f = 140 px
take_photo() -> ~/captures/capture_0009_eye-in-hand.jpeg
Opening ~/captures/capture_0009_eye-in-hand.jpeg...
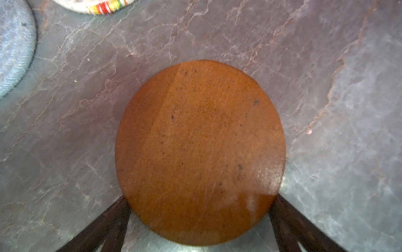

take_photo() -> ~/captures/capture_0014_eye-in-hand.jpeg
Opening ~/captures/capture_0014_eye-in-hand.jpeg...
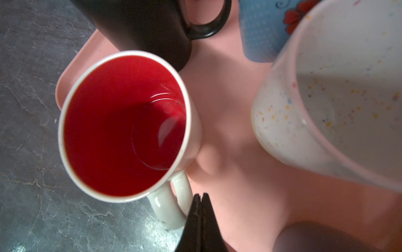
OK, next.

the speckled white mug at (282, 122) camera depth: 3.0 inches.
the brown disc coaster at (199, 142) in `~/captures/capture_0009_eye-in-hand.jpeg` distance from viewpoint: 3.5 inches.
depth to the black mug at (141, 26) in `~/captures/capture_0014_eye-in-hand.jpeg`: 4.1 inches.
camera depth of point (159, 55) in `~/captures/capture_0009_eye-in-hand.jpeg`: 4.3 inches.
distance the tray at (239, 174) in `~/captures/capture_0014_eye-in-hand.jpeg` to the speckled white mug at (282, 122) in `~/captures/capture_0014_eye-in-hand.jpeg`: 3.5 inches.
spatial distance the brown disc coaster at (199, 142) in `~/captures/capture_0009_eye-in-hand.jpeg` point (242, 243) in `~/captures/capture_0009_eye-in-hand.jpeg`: 2.8 inches.
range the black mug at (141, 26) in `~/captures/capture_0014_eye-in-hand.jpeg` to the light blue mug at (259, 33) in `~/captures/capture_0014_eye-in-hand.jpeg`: 3.7 inches.
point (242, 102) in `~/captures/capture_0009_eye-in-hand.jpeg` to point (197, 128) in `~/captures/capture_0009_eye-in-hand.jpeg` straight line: 1.3 inches.
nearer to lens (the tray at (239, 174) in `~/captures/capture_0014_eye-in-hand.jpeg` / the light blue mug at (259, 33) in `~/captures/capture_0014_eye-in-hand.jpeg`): The light blue mug.
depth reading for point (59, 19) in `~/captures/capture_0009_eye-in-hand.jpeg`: 4.4 inches.
